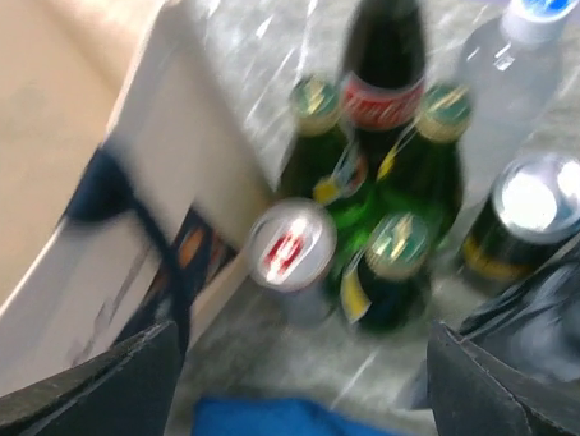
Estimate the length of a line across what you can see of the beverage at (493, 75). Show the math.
True size: about 5.9 cm
Edge pixels: (460, 55), (544, 106)
Size in the image = sqrt((544 - 460)^2 + (106 - 55)^2) = 98 px
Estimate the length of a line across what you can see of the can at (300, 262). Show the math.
True size: about 4.9 cm
Edge pixels: (248, 262), (331, 262)
Size in the image = 331 - 248 = 83 px
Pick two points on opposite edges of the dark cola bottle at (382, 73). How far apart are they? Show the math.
True size: about 5.0 cm
Edge pixels: (341, 73), (423, 73)
Size in the image = 423 - 341 = 82 px
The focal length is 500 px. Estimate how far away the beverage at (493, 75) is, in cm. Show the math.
Depth = focal length * true size / size in the image = 500 * 5.9 / 98 = 30.1 cm
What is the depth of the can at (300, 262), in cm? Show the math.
Depth = focal length * true size / size in the image = 500 * 4.9 / 83 = 29.5 cm
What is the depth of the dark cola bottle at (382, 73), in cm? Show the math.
Depth = focal length * true size / size in the image = 500 * 5.0 / 82 = 30.5 cm
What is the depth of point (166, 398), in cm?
13.8
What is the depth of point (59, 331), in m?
0.210
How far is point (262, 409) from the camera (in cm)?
35.2
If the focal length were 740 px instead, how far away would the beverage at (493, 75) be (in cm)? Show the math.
Depth = focal length * true size / size in the image = 740 * 5.9 / 98 = 44.6 cm
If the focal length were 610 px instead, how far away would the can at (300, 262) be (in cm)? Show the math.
Depth = focal length * true size / size in the image = 610 * 4.9 / 83 = 36.0 cm
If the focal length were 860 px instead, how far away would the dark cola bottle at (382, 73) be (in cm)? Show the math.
Depth = focal length * true size / size in the image = 860 * 5.0 / 82 = 52.4 cm
